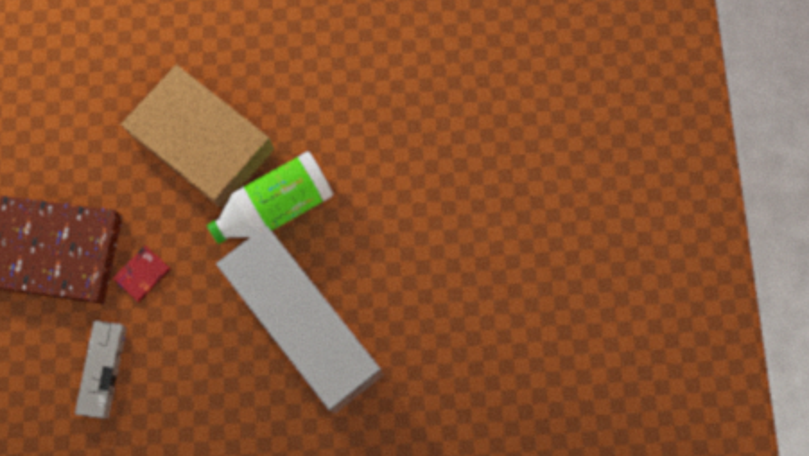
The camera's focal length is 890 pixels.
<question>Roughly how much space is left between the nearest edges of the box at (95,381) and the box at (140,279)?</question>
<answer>Around 3.7 centimeters.</answer>
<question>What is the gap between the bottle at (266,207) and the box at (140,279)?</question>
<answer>Around 7.5 centimeters.</answer>
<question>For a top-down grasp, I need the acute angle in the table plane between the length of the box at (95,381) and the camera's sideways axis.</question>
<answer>Around 82 deg.</answer>
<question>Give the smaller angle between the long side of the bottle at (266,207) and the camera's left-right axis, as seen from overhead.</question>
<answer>Around 30 deg.</answer>
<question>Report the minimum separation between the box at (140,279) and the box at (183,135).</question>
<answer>Around 10.4 centimeters.</answer>
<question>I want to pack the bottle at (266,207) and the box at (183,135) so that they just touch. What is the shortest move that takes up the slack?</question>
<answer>Around 1.2 centimeters.</answer>
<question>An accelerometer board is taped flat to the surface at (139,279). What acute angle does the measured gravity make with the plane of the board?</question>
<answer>Around 90 deg.</answer>
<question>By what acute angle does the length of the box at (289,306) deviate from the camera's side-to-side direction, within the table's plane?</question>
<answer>Around 52 deg.</answer>
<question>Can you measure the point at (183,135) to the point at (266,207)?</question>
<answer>Around 16.1 centimeters.</answer>
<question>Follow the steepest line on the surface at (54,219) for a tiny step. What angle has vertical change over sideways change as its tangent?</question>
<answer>Around 0 deg.</answer>
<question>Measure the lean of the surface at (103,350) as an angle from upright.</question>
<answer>Around 90 deg.</answer>
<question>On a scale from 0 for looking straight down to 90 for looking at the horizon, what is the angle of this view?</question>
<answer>Around 15 deg.</answer>
